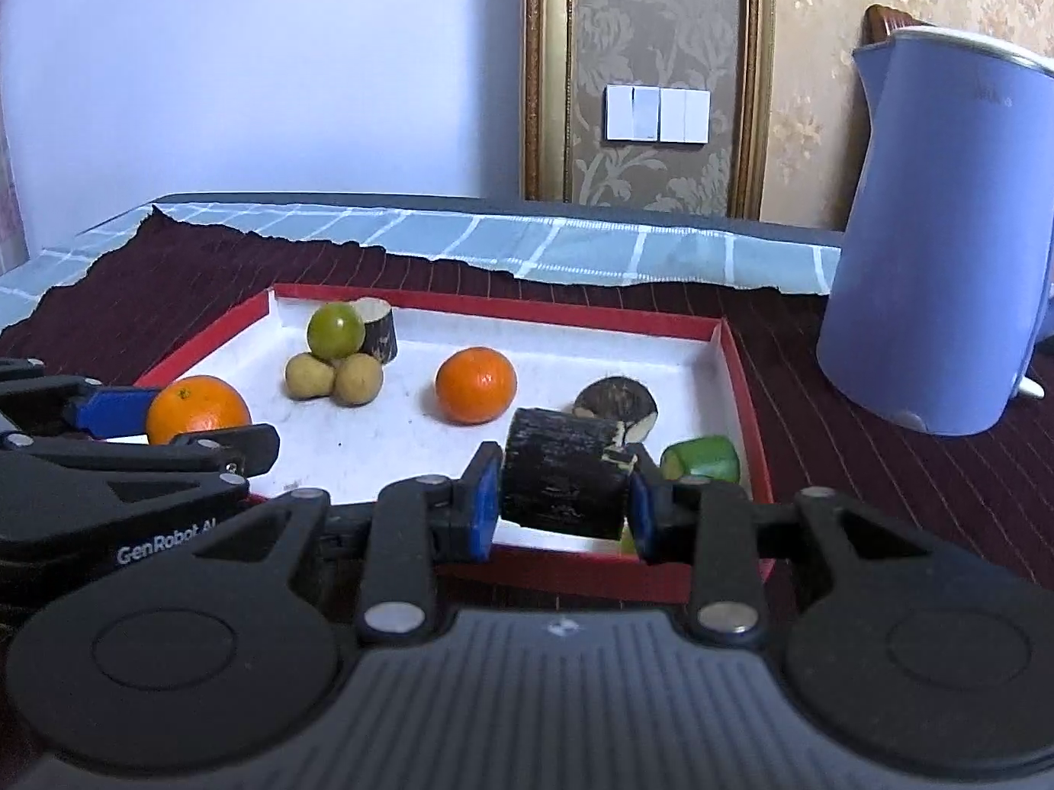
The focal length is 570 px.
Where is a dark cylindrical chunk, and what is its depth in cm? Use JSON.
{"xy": [564, 464], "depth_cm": 12.5}
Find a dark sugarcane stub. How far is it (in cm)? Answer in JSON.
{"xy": [615, 398], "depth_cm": 27.8}
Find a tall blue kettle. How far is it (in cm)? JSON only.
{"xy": [942, 305], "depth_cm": 26.6}
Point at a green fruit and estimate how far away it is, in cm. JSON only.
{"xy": [335, 325], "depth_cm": 29.9}
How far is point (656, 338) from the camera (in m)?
0.349
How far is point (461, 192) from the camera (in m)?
1.008
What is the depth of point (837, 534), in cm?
7.2
